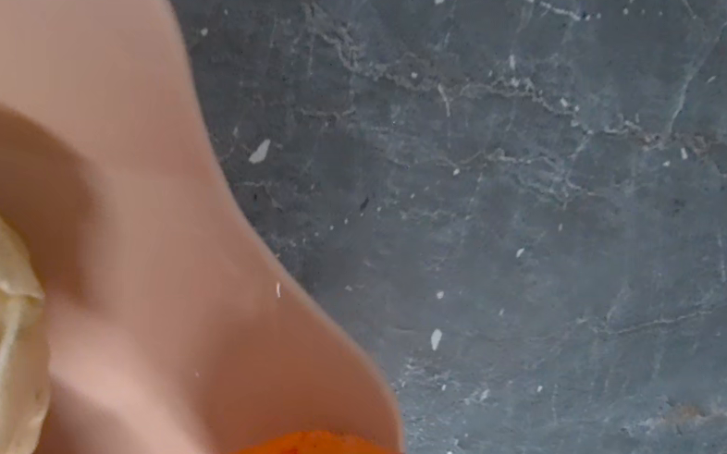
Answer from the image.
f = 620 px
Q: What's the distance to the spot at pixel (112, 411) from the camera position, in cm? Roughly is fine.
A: Depth: 15 centimetres.
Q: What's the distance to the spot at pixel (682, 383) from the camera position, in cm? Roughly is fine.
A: Depth: 28 centimetres.
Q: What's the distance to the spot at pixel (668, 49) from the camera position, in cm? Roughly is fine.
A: Depth: 22 centimetres.
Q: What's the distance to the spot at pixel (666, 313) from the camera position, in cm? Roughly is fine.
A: Depth: 26 centimetres.
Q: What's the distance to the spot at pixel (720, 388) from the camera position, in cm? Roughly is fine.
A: Depth: 29 centimetres.
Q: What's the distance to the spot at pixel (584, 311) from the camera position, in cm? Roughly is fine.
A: Depth: 24 centimetres.
